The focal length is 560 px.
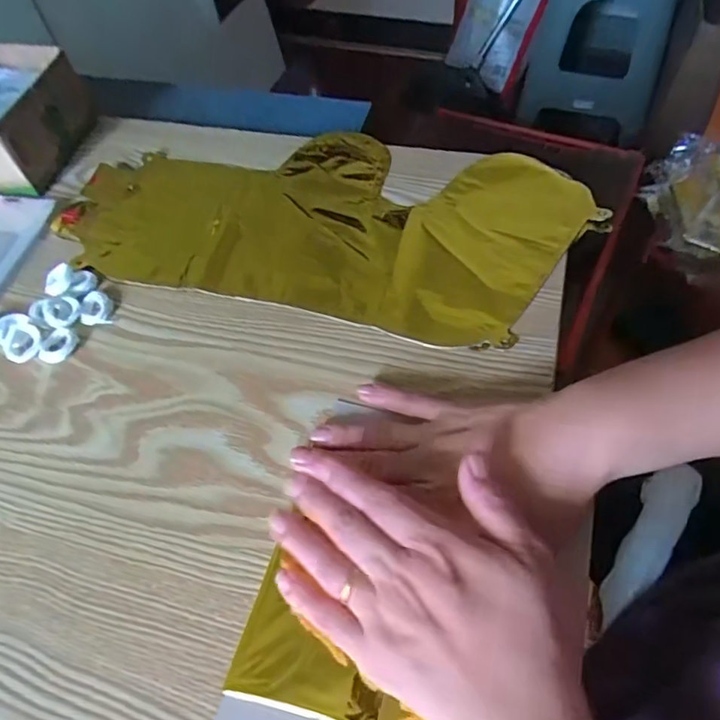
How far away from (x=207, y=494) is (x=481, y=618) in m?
0.185

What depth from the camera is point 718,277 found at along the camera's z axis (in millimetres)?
688

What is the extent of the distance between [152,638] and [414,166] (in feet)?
1.343

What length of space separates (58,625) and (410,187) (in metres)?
0.403

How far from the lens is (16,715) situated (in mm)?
283

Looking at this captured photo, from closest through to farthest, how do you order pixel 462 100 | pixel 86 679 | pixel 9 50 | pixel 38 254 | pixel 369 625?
pixel 369 625 → pixel 86 679 → pixel 38 254 → pixel 9 50 → pixel 462 100

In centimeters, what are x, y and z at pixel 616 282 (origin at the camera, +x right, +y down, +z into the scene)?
(35.2, -10.6, 75.4)

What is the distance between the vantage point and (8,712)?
28.4 cm

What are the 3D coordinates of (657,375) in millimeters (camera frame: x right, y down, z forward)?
(156, 8, 288)

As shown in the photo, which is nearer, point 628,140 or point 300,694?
point 300,694

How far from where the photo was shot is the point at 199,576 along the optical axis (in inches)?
12.33

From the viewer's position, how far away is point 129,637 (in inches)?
11.77

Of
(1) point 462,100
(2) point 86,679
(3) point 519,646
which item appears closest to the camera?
(3) point 519,646

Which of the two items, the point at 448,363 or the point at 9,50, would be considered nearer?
the point at 448,363

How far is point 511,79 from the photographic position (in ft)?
6.031

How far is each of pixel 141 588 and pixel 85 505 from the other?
6.8 centimetres

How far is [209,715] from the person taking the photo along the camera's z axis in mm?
275

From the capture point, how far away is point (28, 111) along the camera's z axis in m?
0.496

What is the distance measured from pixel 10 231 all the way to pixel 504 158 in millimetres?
509

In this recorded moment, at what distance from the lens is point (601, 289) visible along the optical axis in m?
0.760

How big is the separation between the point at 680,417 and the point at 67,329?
0.407m

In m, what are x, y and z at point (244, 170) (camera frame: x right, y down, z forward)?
(-0.107, -0.177, 0.520)
